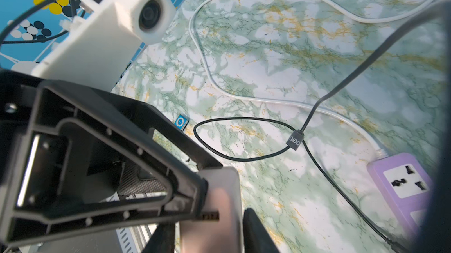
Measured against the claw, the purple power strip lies right.
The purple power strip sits 9.7 in from the camera.
